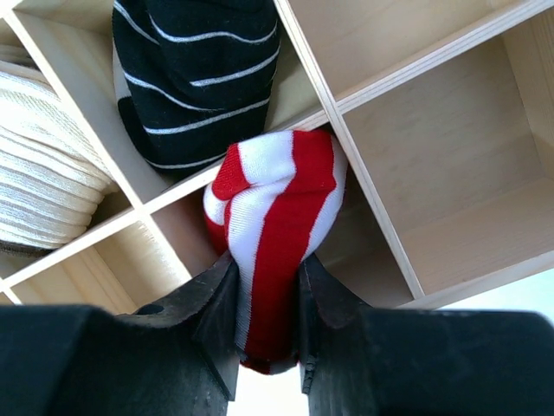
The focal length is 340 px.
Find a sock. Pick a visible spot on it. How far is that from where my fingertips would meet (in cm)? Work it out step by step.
Where the fingertips would meet: at (271, 248), depth ≈ 14.9 cm
Sock: at (273, 197), depth ≈ 11.2 cm
Forward = object depth − fingertip depth = 11.2 − 14.9 = -3.7 cm
Right of the fingertips ≈ 0.2 cm
Down from the fingertips ≈ -2.1 cm
Distance = √(forward² + right² + down²) = √((-3.7)² + 0.2² + (-2.1)²) = 4.3 cm
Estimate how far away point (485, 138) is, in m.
0.154
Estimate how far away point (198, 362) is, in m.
0.067
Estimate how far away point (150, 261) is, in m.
0.195
